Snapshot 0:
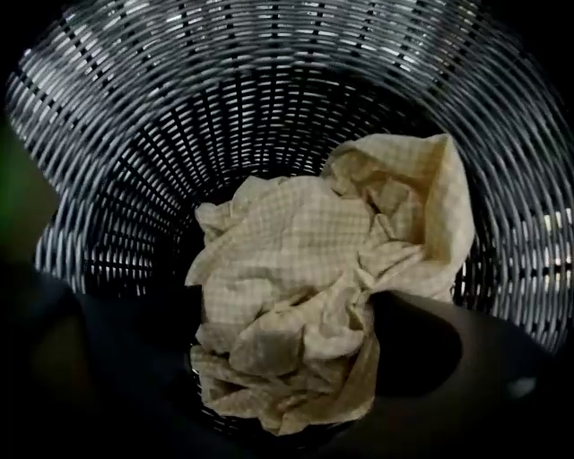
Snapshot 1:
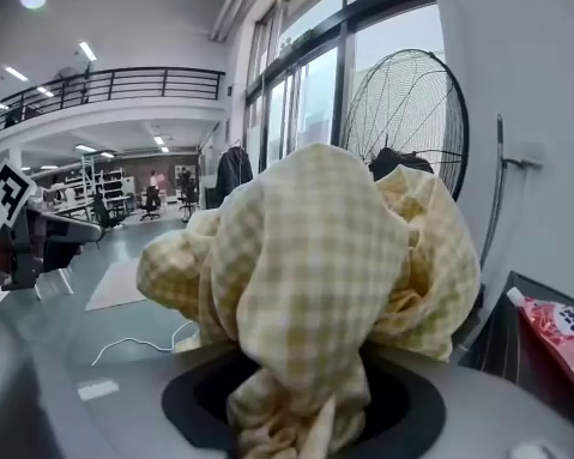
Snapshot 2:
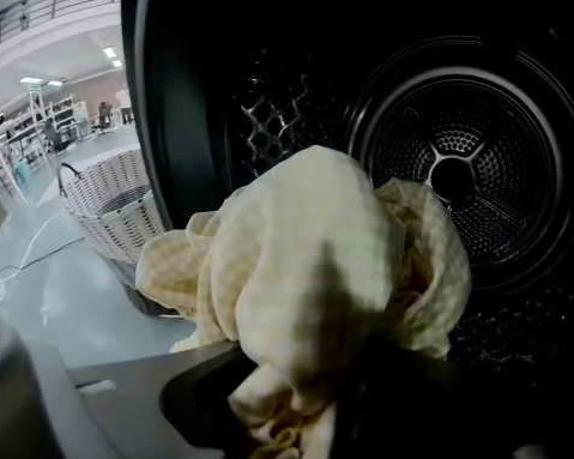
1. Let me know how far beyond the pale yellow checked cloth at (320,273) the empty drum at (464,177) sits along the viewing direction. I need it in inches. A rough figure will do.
8 inches more distance.
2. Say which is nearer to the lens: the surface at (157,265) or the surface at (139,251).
Should be the surface at (157,265).
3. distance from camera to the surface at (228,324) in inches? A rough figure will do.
Close to 3 inches.
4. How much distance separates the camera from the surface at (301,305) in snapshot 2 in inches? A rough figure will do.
Looks like 2 inches.
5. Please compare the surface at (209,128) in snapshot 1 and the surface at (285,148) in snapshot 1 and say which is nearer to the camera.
The surface at (285,148) in snapshot 1 is closer to the camera.
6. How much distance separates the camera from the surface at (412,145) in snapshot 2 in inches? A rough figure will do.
Close to 13 inches.
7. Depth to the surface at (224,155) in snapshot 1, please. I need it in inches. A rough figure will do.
Somewhere near 107 inches.
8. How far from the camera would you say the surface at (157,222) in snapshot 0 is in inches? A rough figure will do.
About 5 inches from the camera.
